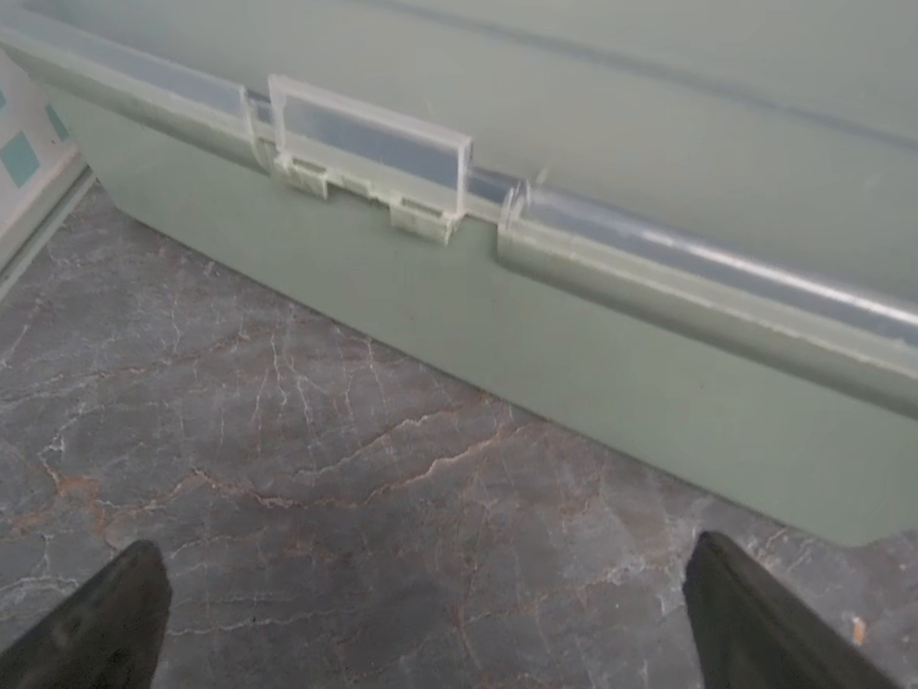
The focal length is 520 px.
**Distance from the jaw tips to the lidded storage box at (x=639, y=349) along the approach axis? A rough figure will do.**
Still 3in.

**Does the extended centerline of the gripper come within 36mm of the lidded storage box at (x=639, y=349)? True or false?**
false

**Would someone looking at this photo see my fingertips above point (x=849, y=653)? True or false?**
True.

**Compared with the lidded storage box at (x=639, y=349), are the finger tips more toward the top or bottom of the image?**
The finger tips are nearer the bottom of the image than the lidded storage box at (x=639, y=349).

